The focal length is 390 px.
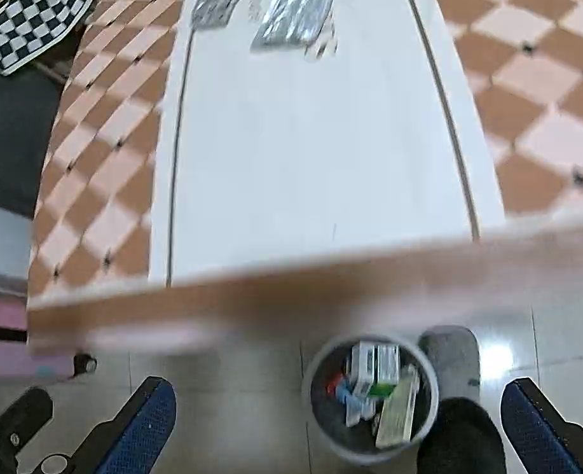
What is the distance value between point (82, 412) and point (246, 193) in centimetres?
131.6

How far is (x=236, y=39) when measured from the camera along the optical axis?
0.335 m

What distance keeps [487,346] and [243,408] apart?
2.114 feet

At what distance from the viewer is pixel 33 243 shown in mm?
376

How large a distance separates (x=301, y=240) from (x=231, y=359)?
0.841 metres

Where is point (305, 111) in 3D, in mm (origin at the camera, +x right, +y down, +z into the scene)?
(9, -94, 285)

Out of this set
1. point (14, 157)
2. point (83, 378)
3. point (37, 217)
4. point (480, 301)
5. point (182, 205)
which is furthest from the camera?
point (83, 378)

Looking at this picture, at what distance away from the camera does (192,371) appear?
41.31 inches

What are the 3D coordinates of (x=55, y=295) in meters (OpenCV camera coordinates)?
(-0.240, 0.053, 0.341)

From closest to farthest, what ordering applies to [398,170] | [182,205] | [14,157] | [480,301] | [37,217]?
[480,301] < [398,170] < [182,205] < [37,217] < [14,157]

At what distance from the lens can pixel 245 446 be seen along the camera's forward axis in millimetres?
944

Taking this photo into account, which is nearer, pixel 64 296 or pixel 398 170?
pixel 398 170

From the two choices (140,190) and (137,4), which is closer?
(140,190)

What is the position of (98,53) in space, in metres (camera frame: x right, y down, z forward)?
(-0.255, -0.241, 0.426)

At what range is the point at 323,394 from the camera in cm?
72.4

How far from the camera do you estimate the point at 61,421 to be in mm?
1197

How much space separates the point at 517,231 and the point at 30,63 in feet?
3.905

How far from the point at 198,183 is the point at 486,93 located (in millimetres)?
226

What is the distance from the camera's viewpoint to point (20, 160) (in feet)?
2.910

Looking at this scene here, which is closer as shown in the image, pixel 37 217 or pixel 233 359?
pixel 37 217

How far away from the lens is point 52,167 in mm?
394

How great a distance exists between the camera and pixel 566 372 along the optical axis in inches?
28.06

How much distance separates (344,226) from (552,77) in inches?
7.61
